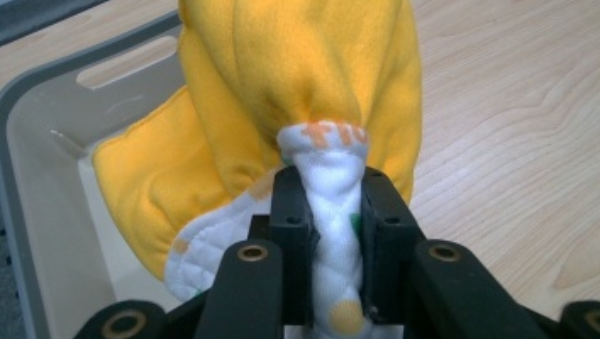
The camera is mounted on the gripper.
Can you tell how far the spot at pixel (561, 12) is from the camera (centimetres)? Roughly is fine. 37 cm.
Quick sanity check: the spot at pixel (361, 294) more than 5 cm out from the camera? Yes.
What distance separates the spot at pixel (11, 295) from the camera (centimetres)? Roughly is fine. 86 cm.
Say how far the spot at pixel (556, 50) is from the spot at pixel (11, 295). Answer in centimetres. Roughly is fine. 115 cm.
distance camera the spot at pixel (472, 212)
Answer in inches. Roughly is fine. 12 in.
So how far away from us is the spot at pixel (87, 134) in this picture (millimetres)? 317 mm.
